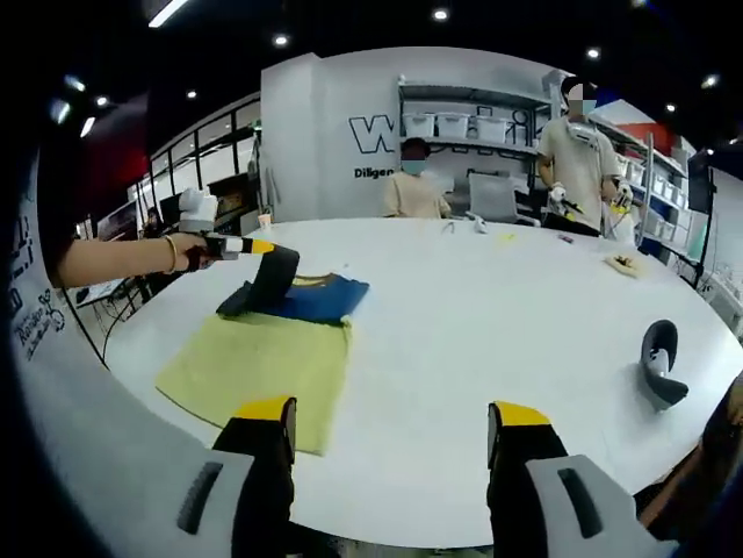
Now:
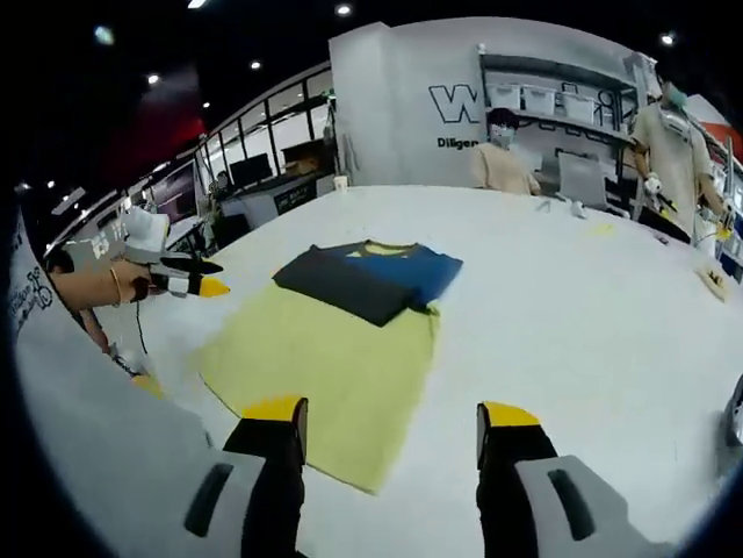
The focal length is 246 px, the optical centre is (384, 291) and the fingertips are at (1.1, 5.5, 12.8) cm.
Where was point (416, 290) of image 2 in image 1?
[331, 309]
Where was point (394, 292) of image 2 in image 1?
[315, 311]
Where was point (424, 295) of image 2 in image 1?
[338, 313]
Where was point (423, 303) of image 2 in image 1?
[337, 318]
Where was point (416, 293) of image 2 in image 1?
[332, 312]
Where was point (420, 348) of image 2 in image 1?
[338, 351]
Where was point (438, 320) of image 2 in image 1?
[350, 330]
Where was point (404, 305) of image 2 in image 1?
[323, 321]
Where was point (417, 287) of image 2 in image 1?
[332, 307]
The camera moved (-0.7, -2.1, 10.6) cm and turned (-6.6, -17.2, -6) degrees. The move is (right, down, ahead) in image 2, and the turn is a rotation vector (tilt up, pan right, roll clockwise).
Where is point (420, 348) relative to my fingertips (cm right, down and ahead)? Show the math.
Match in image 1: (338, 351)
Lens distortion: small
Without the rotation = (338, 351) rotated by (6.6, 17.2, 6) degrees = (408, 320)
Parallax in y = 320 - 348 = -28 px
Pixels from centre = 320 - 291 = 29 px
Depth = (focal length · move down - pixels from centre · move ahead) / parallax = (246 · (-2.1) - 29 · 10.6) / (-28) = (-516.6 - 307.4) / (-28) = -824 / (-28) = 29.4 cm
Right of the camera ≈ 4.5 cm
Down from the camera ≈ 7.0 cm
From the fingertips = (right, down, depth) - fingertips = (4.5, 7.0, 29.4) - (1.1, 5.5, 12.8) = (3.4, 1.5, 16.6) cm
Between the fingers? no
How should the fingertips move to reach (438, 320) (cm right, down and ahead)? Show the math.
Match in image 1: (350, 330)
Lens distortion: small
Without the rotation = (350, 330) rotated by (6.6, 17.2, 6) degrees = (422, 301)
Parallax in y = 301 - 320 = -19 px
Pixels from centre = 301 - 291 = 10 px
Depth = (focal length · move down - pixels from centre · move ahead) / parallax = (246 · (-2.1) - 10 · 10.6) / (-19) = (-516.6 - 106) / (-19) = -622.6 / (-19) = 32.8 cm
Right of the camera ≈ 7.4 cm
Down from the camera ≈ 3.9 cm
From the fingertips = (right, down, depth) - fingertips = (7.4, 3.9, 32.8) - (1.1, 5.5, 12.8) = (6.3, -1.6, 20.0) cm
Between the fingers? no
